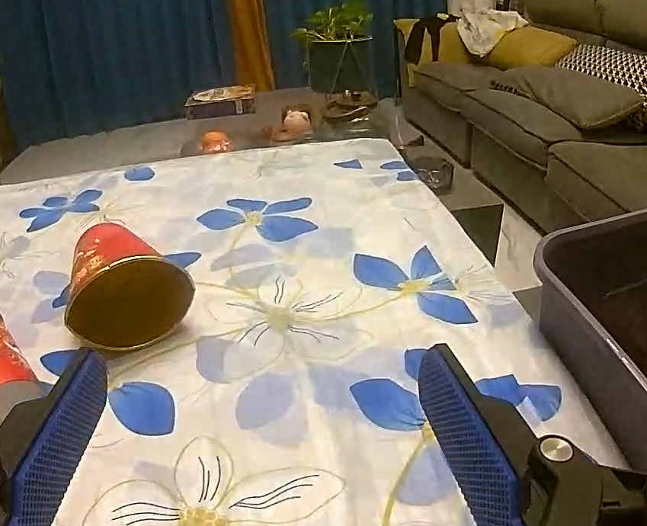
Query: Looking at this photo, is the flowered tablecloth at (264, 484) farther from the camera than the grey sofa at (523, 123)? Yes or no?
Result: no
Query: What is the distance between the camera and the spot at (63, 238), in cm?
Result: 39.9
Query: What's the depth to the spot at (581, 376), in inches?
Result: 9.2
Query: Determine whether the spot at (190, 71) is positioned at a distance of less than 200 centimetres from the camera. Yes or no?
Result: no
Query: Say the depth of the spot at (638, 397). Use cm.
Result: 17.6
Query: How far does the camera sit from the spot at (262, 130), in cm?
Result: 134.7
